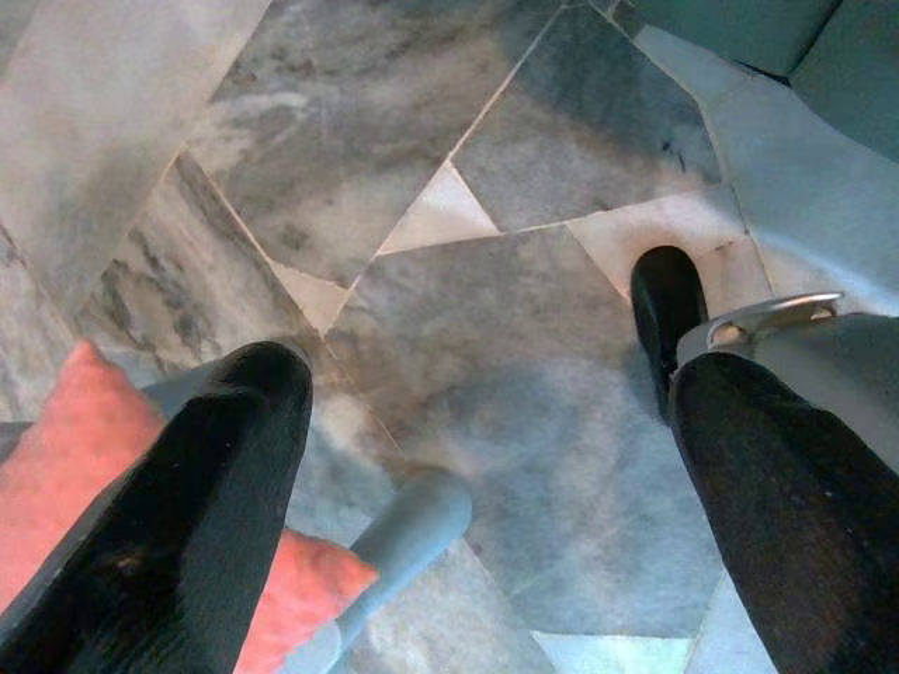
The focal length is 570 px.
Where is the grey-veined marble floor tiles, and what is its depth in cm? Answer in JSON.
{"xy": [464, 281], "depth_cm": 66.7}
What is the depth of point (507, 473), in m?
0.669
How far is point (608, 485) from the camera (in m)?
0.637
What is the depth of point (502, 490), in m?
0.672
